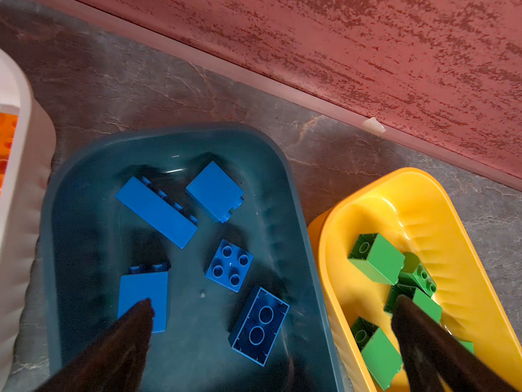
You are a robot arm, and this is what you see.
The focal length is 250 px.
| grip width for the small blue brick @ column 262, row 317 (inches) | 1.4 |
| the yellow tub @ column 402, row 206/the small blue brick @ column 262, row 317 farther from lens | yellow tub |
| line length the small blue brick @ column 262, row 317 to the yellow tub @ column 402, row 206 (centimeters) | 19.6 |
